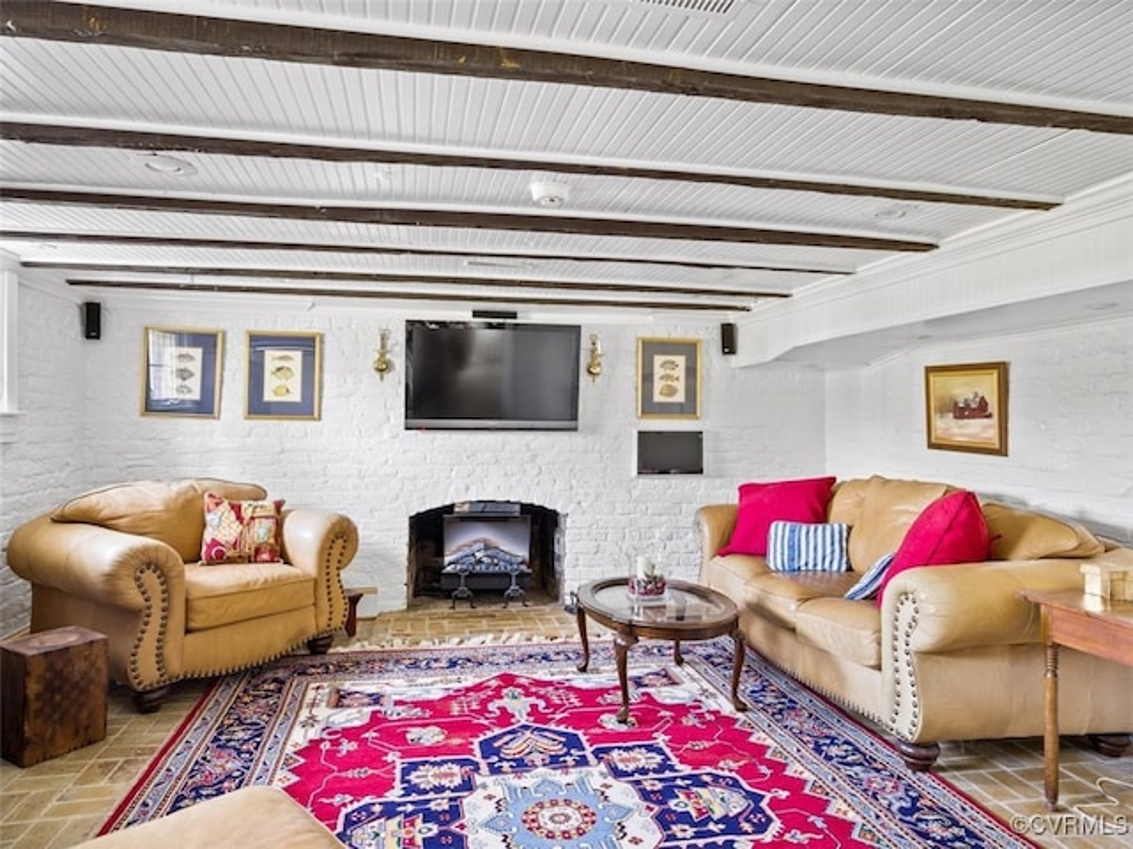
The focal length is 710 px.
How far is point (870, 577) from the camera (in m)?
3.15
